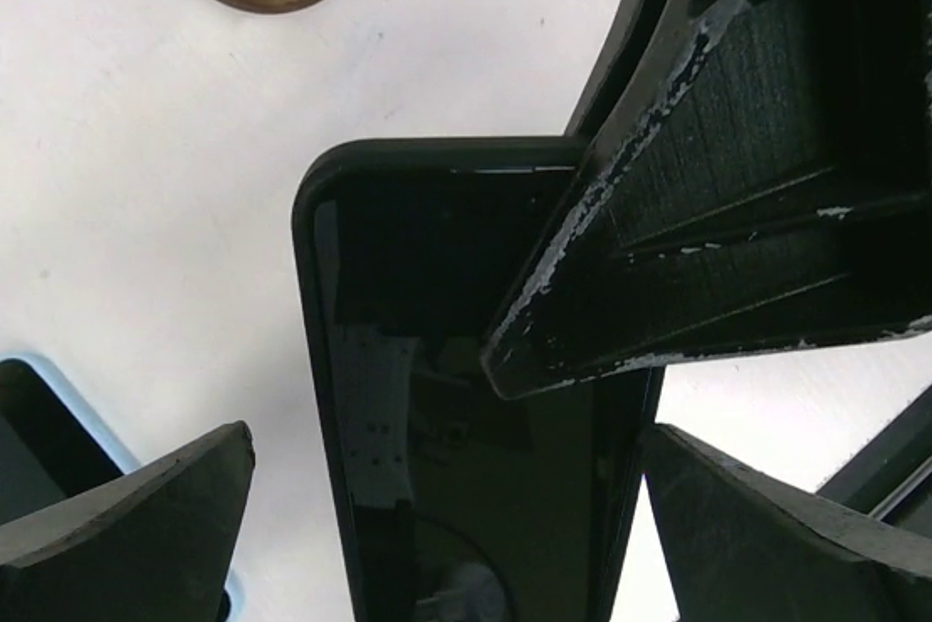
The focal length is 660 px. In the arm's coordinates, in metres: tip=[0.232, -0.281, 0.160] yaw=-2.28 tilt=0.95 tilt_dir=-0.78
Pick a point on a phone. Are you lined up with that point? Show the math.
Phone: at (486, 506)
Spot straight below the gripper: (446, 437)
Error right in the image ≈ 0.011 m
Error up in the image ≈ -0.017 m
Image right, in the arm's axes = (cos(yaw), sin(yaw)) = (cos(-2.28), sin(-2.28)) = (-0.651, -0.759)
Image up, in the arm's axes = (-sin(yaw), cos(yaw)) = (0.759, -0.651)
Move = error right × image right + error up × image up = 0.011 × (-0.651, -0.759) + (-0.017) × (0.759, -0.651) = (-0.020, 0.003) m
Target = tip + move = (0.232, -0.281) + (-0.020, 0.003) = (0.212, -0.278) m
Distance to move = √((-0.020)² + 0.003²) = 0.02022 m
Lined up (within 0.02 m)? 0.02022 ≥ 0.02, so no
